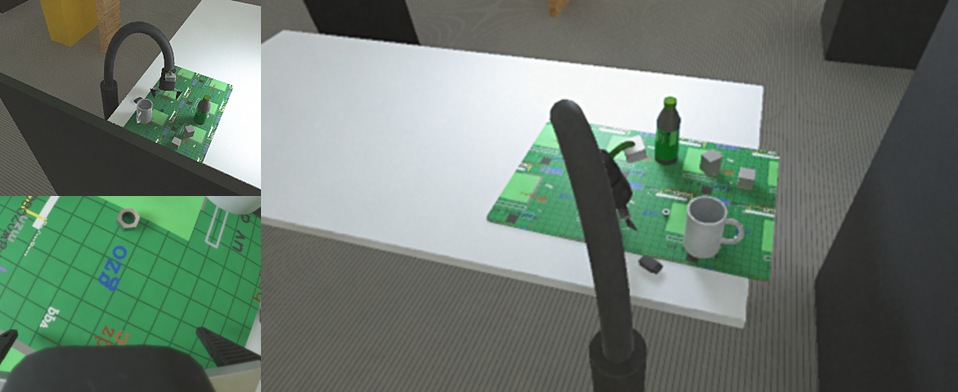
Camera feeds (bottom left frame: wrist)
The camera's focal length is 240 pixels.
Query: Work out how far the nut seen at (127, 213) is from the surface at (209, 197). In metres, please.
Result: Around 0.064 metres
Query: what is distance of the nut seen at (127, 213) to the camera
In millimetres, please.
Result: Around 149 millimetres
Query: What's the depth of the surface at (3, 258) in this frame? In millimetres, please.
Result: Around 138 millimetres
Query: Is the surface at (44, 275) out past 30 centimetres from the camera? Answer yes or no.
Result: No
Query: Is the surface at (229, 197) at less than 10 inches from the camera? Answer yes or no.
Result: Yes
